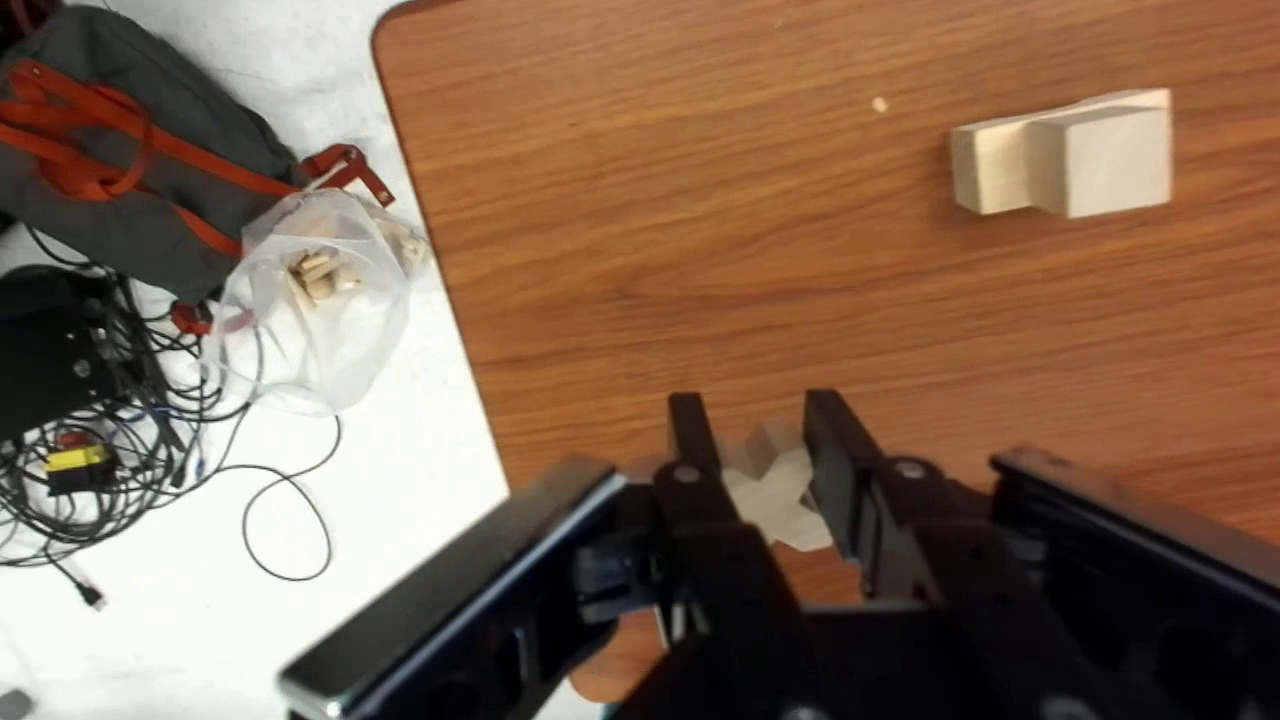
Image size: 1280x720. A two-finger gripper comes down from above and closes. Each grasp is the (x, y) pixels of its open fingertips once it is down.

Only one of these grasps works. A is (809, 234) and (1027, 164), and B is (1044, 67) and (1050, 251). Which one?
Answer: B

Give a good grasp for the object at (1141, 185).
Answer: [[1045, 82], [1048, 238]]

